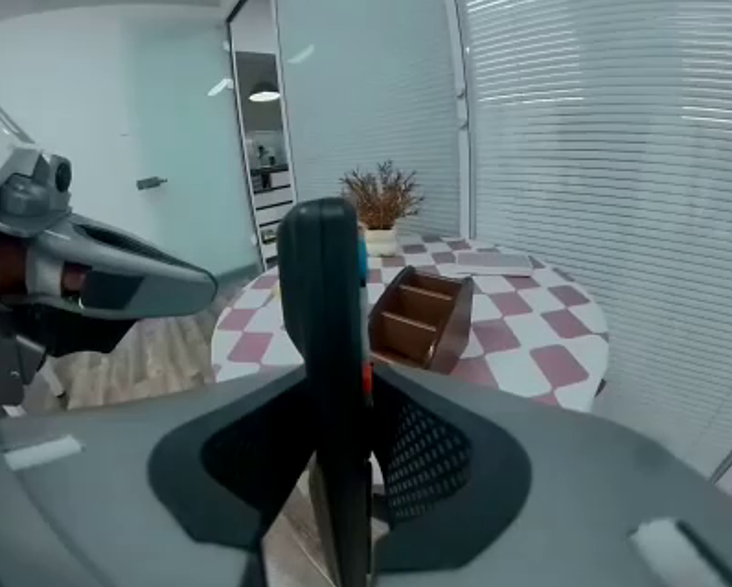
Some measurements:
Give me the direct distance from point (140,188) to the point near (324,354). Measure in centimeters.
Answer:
237.2 cm.
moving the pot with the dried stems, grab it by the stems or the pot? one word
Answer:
Pot
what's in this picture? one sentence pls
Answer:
A robot's view of a round table with a pink-and-white checkered top, holding a brown compartmented organizer and a white pot of dried stems, with a dark upright object in front of the camera, a grey robot arm at left, and glass walls with blinds behind.
